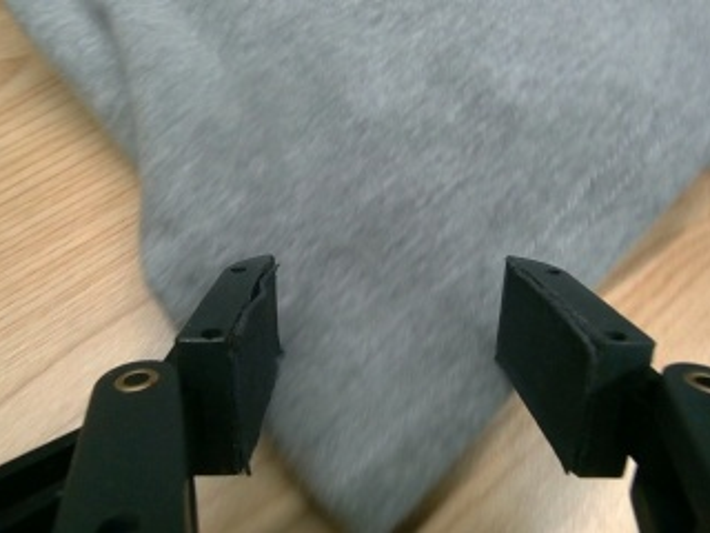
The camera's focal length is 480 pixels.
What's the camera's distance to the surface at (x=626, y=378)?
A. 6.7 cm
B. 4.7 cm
A
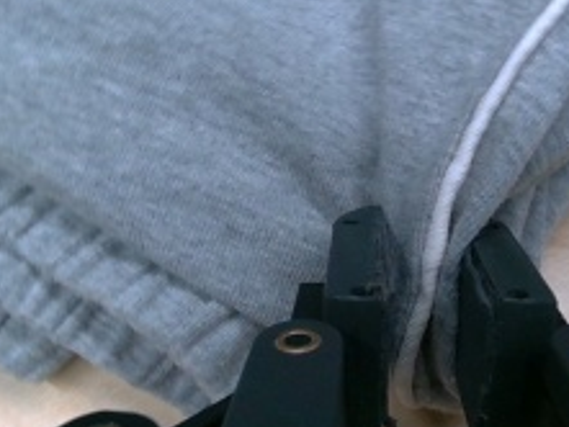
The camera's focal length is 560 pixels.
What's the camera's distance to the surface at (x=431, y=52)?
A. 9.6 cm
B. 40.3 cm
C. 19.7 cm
A
